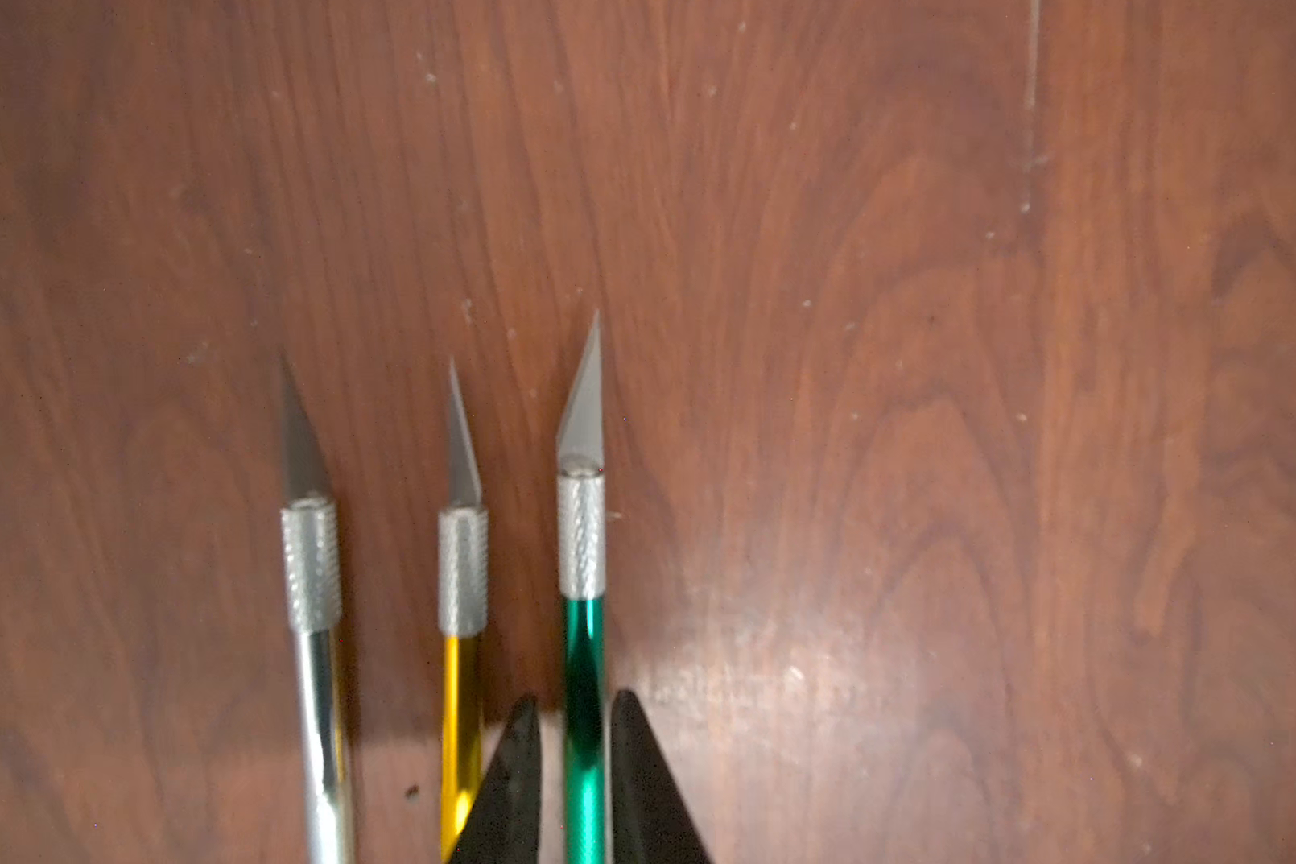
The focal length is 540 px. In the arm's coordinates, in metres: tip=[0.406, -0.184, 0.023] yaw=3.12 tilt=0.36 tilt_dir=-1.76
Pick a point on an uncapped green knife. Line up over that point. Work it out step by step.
Uncapped green knife: at (582, 638)
Going straight down, the gripper lands at: (579, 697)
Gap right in the picture ≈ 0.001 m
Gap up in the picture ≈ 0.011 m
Picture right, in the arm's axes = (cos(yaw), sin(yaw)) = (cos(3.12), sin(3.12)) = (-1.000, 0.022)
Picture up, in the arm's axes = (-sin(yaw), cos(yaw)) = (-0.022, -1.000)
Move = gap right × picture right + gap up × picture up = 0.001 × (-1.000, 0.022) + 0.011 × (-0.022, -1.000) = (-0.001, -0.011) m
Goal = tip + move = (0.406, -0.184) + (-0.001, -0.011) = (0.405, -0.195) m
Distance to move = √((-0.001)² + (-0.011)²) = 0.011 m
Lined up before the move (within 0.02 m)? 0.011 < 0.02, so yes
